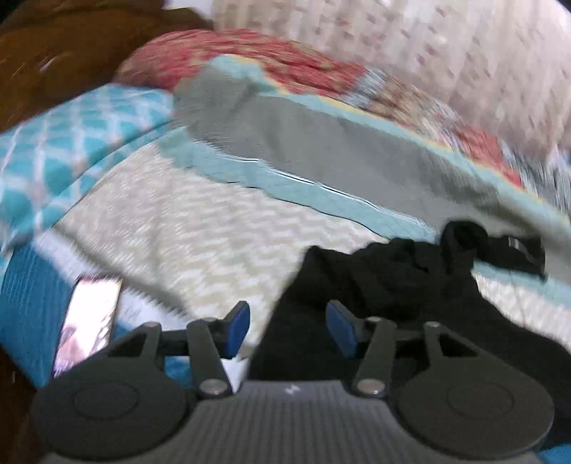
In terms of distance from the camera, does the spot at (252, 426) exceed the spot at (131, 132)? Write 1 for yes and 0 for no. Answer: 0
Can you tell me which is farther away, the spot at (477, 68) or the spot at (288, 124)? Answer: spot at (477, 68)
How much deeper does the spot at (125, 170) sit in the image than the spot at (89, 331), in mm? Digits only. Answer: 166
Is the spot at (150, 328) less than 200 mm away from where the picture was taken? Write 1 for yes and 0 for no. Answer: 1
